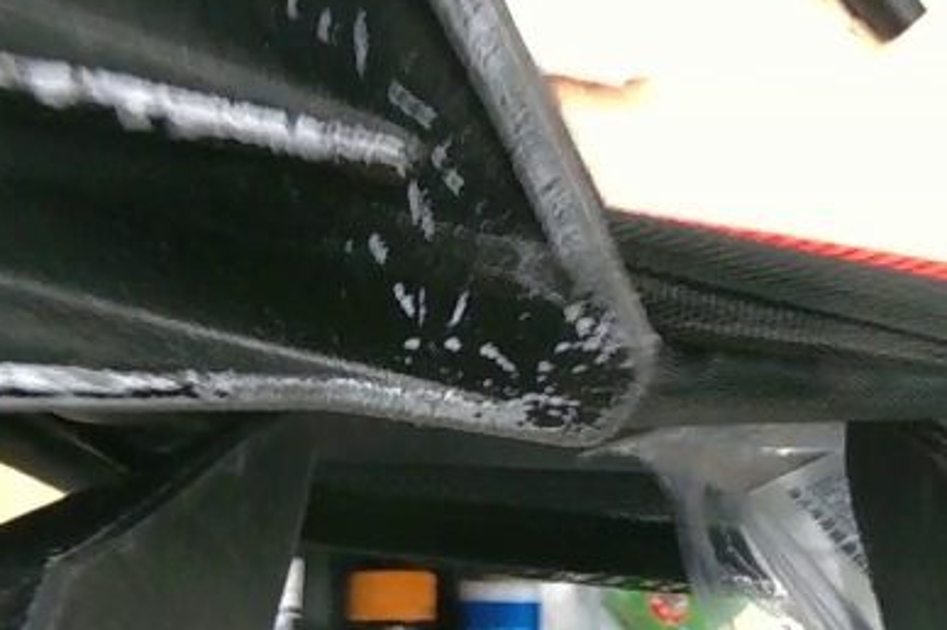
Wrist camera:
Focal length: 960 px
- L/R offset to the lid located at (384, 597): left: 6 centimeters
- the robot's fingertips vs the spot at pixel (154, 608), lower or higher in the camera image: higher
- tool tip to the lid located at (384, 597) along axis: 4 centimeters
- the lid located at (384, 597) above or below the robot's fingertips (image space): below
